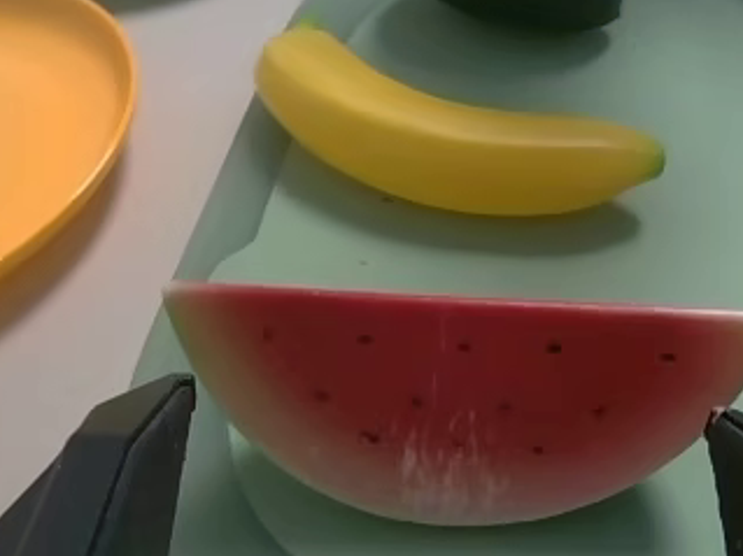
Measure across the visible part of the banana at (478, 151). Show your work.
Real span ≈ 11.8 cm
Opposite edges: (257, 81), (617, 195)
Apparent span = √((617 - 257)² + (195 - 81)²) = 378 px
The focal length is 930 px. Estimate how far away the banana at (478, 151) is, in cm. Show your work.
Depth = focal length · real span / apparent span = 930 · 11.8 / 378 = 29.0 cm
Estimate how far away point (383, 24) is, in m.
0.34
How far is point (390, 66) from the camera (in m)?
0.33
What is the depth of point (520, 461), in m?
0.19
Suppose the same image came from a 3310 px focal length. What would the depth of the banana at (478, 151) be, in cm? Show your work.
Depth = focal length · real span / apparent span = 3310 · 11.8 / 378 = 103.3 cm
